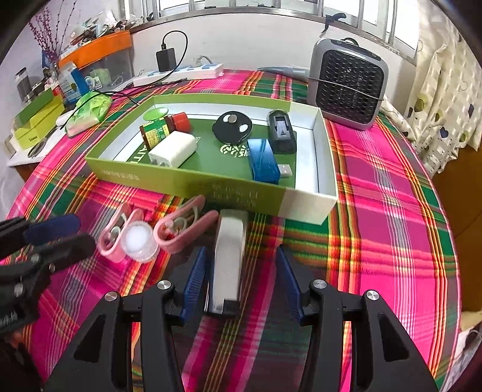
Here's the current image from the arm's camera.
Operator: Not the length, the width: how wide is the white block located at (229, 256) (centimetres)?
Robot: It's about 1.8 cm across.
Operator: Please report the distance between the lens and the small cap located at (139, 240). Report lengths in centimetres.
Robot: Approximately 11.3 cm.
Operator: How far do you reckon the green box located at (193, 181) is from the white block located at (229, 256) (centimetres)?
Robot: Best guess: 5.9 cm.
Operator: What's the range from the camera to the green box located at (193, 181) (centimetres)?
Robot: Somewhere near 13.0 cm.
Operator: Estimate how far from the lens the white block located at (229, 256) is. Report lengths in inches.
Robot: I'd estimate 4.5 in.
